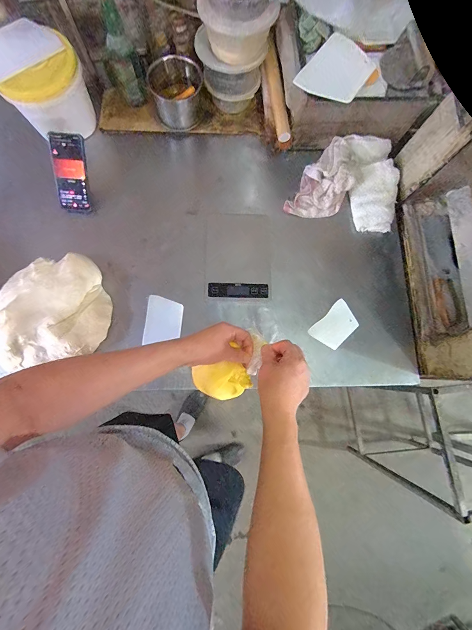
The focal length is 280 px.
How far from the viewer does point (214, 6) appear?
618 millimetres

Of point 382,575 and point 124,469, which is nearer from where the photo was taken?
point 124,469

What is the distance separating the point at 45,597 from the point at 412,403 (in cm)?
165.9

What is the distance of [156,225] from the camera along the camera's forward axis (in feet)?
2.417

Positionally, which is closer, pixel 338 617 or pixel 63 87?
pixel 63 87

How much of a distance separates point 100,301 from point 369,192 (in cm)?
72.2

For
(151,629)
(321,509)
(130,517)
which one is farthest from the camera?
(321,509)

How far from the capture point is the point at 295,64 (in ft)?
2.140

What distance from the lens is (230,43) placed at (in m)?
0.647

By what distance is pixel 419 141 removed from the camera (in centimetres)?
67.8

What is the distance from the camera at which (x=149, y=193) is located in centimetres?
76.3

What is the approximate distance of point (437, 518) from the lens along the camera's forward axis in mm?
1497

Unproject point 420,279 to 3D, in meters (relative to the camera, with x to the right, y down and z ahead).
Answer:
(0.459, -0.088, 0.701)

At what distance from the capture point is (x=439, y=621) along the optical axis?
4.572 ft

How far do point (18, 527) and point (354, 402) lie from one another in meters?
1.626

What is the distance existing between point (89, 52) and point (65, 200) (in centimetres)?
38.3

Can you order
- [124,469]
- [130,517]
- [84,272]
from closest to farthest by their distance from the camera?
[130,517] < [124,469] < [84,272]

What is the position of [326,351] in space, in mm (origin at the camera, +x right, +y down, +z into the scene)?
(218, 88, 677)

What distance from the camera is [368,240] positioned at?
29.18 inches

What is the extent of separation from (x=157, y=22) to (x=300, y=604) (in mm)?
1124

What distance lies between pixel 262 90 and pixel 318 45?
0.155 metres

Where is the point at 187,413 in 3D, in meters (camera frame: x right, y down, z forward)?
(-0.240, 0.491, 1.400)
